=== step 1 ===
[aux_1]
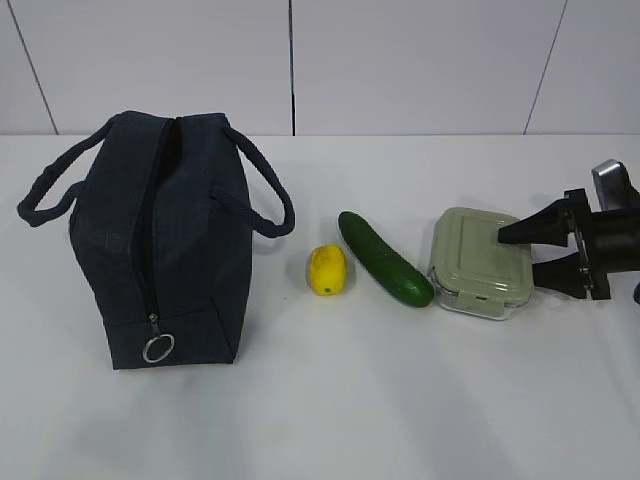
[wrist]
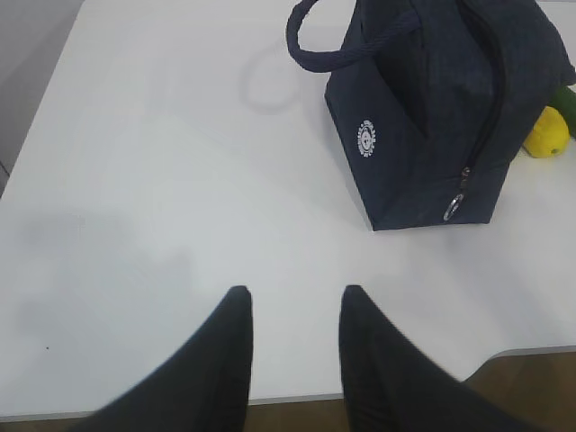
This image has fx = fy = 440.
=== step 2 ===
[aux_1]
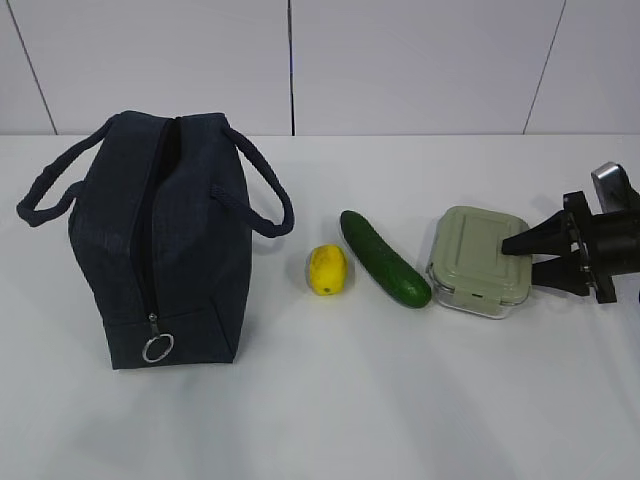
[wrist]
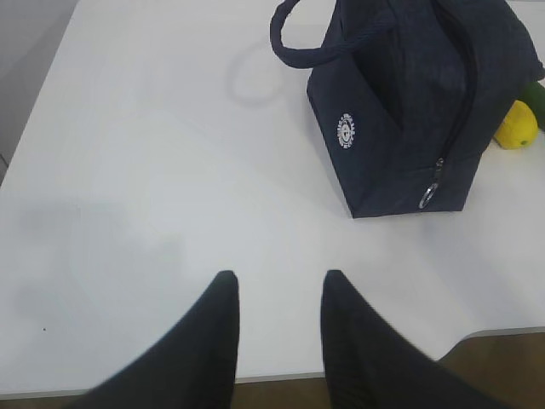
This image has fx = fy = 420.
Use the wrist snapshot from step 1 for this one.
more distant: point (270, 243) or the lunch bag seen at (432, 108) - Point (270, 243).
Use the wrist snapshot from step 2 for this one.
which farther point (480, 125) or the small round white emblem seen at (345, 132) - The small round white emblem seen at (345, 132).
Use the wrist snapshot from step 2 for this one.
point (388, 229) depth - 415 mm.
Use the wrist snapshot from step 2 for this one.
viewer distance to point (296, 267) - 386 mm.
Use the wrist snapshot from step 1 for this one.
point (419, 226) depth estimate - 411 mm.
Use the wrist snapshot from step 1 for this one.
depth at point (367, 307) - 105 mm.
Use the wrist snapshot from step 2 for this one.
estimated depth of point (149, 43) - 574 mm.
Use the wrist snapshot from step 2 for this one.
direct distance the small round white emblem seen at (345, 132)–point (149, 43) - 324 mm.
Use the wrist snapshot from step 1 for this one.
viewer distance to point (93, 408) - 317 mm.
